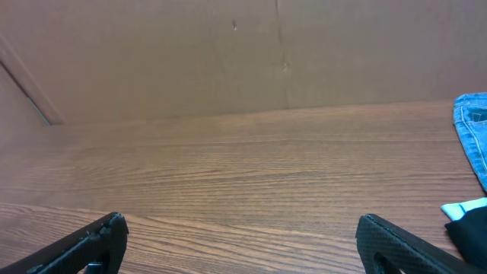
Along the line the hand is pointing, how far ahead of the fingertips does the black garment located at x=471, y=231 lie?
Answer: 10.5 centimetres.
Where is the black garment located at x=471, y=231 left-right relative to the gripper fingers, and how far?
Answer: It's 21.9 centimetres right.
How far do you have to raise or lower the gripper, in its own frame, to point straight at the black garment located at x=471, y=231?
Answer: Move the gripper 10.9 centimetres down.
